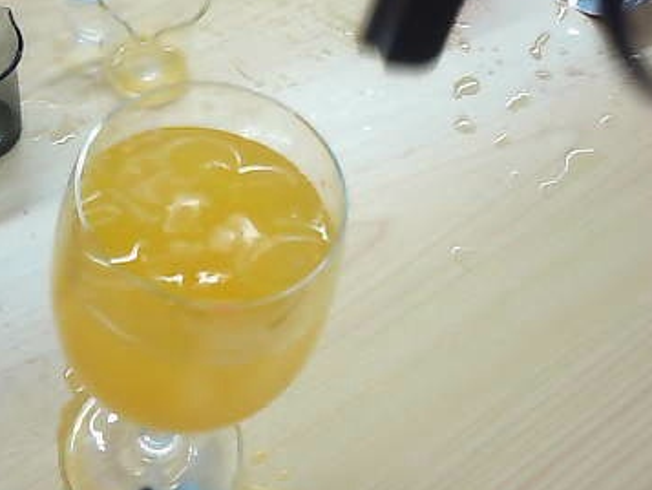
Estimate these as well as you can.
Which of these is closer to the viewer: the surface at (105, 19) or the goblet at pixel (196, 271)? The goblet at pixel (196, 271).
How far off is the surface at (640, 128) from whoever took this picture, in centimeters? 52.6 cm.
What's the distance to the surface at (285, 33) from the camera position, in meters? 0.502 m.
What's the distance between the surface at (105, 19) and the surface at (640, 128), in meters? 0.331 m.
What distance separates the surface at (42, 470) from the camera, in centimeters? 34.1 cm.
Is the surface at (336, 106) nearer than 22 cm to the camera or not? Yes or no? No.
